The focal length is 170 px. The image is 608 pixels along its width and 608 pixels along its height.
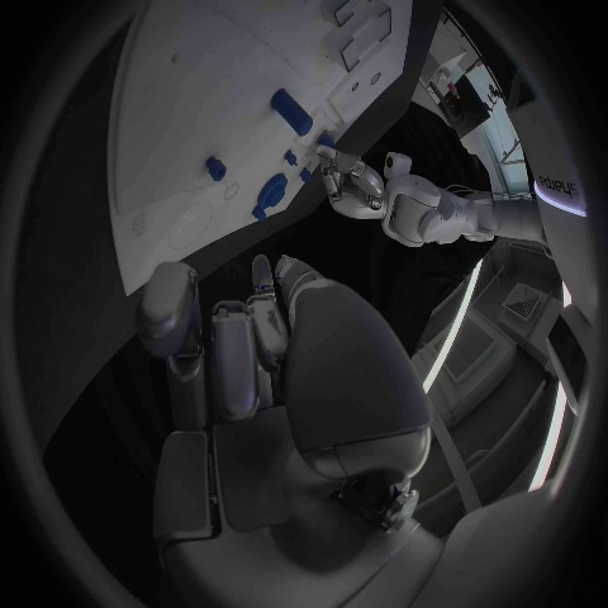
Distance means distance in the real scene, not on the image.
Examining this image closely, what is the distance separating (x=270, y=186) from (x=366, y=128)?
0.342m

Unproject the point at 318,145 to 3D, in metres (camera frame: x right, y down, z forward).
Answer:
(0.032, -0.219, 0.246)

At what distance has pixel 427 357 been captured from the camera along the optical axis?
1.786 m

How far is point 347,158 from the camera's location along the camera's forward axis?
0.225m

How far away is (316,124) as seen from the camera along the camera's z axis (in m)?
0.192

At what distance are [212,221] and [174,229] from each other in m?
0.064

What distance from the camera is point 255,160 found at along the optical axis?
164 millimetres

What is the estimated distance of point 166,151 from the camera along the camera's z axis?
74mm

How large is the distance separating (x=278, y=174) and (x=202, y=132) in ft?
0.628

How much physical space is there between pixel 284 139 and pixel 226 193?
0.320 ft

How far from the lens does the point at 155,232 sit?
13.1 cm

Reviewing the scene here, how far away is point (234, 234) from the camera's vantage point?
0.321 m

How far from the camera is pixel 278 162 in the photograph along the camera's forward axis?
9.03 inches

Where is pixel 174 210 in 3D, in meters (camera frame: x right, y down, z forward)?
(-0.128, -0.075, 0.136)

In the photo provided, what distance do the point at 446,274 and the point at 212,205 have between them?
55.96 inches

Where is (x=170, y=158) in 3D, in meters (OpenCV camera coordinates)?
(-0.089, -0.079, 0.080)

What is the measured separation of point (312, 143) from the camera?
9.34 inches

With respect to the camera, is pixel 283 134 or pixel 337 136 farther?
pixel 337 136

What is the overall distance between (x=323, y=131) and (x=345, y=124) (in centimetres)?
8.5

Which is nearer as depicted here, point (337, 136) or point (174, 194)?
point (174, 194)

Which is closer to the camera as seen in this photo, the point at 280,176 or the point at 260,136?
the point at 260,136

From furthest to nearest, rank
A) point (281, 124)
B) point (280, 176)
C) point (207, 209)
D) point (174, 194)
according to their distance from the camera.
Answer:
point (280, 176), point (207, 209), point (281, 124), point (174, 194)

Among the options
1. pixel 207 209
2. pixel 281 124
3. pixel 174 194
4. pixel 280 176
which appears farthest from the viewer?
pixel 280 176
